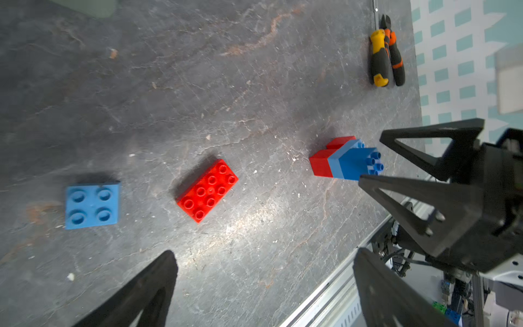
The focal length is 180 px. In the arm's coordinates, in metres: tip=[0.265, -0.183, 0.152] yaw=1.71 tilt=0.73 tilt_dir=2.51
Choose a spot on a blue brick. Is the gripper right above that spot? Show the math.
Blue brick: pixel (91, 201)
Where the gripper would land: (204, 212)
Offset right in the picture ≈ -0.091 m
Offset up in the picture ≈ 0.019 m
Picture right, in the arm's axes = (cos(yaw), sin(yaw)) = (cos(1.71), sin(1.71)) = (-0.139, 0.990)
Picture up, in the arm's axes = (-sin(yaw), cos(yaw)) = (-0.990, -0.139)
Move = offset right · picture right + offset up · picture up = -0.091 · (-0.139, 0.990) + 0.019 · (-0.990, -0.139) = (-0.006, -0.093) m
Target = tip + move = (0.265, -0.183) + (-0.006, -0.093) = (0.259, -0.276) m
Length of the move = √((-0.006)² + (-0.093)²) = 0.093 m
Lined up (within 0.02 m)? 0.093 ≥ 0.02, so no
